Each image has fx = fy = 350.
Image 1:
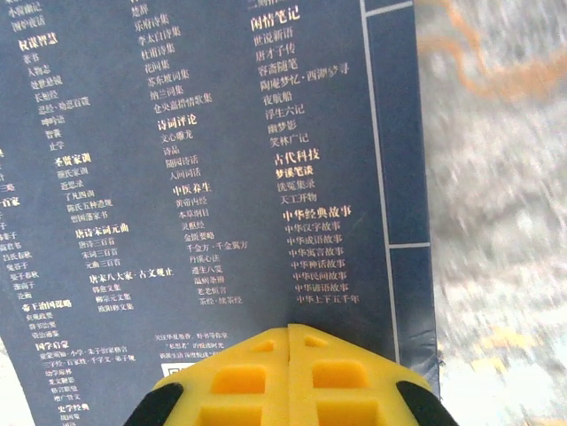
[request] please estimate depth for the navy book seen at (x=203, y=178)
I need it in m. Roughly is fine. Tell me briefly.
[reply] Roughly 0.08 meters.
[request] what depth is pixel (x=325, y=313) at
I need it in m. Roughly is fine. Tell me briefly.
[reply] That's 0.09 meters.
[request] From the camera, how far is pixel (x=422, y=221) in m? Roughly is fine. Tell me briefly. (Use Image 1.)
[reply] 0.08 meters.
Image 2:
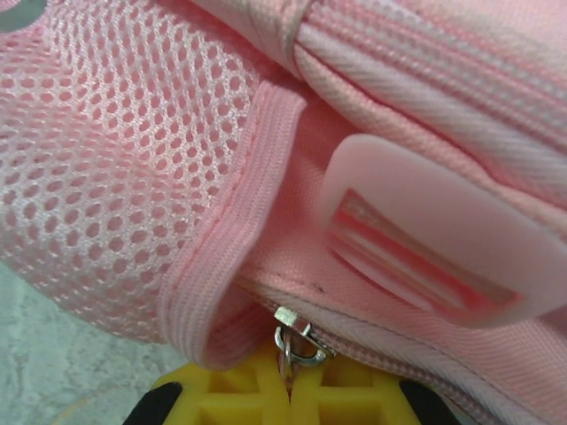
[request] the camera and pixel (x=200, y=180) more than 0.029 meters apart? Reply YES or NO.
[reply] YES
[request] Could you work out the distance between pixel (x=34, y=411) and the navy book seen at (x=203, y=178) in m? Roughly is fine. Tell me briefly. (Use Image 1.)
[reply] Around 0.11 meters, point to point.
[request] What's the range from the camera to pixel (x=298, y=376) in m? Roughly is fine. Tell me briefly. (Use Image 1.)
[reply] Somewhere near 0.06 meters.
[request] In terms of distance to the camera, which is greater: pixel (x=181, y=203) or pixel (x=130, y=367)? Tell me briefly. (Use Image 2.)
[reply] Pixel (x=130, y=367) is deeper.
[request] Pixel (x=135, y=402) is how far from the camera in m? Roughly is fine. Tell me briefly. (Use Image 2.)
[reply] Looks like 0.10 meters.
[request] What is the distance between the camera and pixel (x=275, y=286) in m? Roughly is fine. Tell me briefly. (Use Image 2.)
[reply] The camera is 0.06 meters from pixel (x=275, y=286).
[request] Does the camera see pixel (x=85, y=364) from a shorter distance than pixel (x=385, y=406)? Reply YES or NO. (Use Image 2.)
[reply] NO
